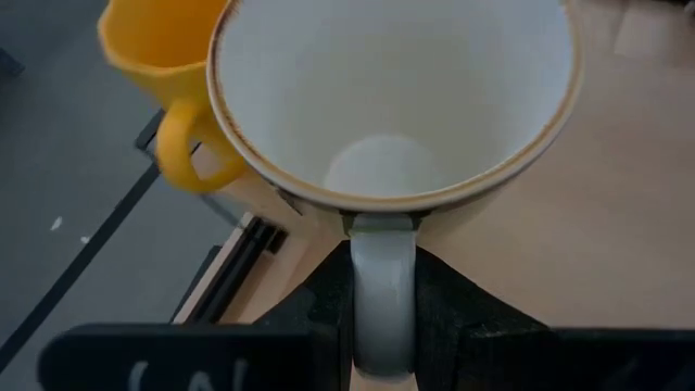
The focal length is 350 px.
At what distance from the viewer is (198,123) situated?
144mm

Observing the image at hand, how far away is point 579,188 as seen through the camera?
0.189 metres

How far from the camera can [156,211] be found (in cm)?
137.9

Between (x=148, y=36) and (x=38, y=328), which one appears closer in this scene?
(x=148, y=36)

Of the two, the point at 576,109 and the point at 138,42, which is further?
the point at 576,109

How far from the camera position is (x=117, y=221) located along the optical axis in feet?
4.540

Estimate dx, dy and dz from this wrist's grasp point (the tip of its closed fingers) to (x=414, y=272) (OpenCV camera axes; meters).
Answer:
(0.005, -0.001, -0.025)

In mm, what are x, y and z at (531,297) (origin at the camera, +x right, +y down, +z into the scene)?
(88, 48, 169)

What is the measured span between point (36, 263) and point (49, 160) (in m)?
0.503

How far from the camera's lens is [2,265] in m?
1.369

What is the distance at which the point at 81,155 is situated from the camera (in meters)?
1.560

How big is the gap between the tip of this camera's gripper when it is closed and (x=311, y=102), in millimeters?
55

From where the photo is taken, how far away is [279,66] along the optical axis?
0.102 meters

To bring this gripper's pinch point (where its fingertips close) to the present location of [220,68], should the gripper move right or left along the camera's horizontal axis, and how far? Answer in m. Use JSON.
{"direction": "left", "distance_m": 0.043}

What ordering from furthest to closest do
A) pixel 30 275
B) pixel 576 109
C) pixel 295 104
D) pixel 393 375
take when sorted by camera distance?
pixel 30 275, pixel 576 109, pixel 295 104, pixel 393 375

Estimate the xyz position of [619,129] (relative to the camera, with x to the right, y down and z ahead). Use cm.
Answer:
(15.6, -4.0, 20.1)

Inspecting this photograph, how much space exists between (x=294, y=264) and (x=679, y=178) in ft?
0.950

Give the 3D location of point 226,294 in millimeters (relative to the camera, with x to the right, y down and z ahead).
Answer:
(-116, 90, 327)

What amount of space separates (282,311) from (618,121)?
0.753 feet

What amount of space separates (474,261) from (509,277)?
0.018 metres

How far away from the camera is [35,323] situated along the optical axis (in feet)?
4.088

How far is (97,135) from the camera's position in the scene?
62.93 inches

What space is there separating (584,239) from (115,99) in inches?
79.67

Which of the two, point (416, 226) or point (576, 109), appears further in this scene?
point (576, 109)

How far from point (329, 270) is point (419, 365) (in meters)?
0.031

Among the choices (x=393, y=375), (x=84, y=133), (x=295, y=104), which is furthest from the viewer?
(x=84, y=133)

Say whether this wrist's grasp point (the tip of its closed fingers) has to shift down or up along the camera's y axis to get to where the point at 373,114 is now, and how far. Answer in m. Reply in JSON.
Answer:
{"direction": "up", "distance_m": 0.049}
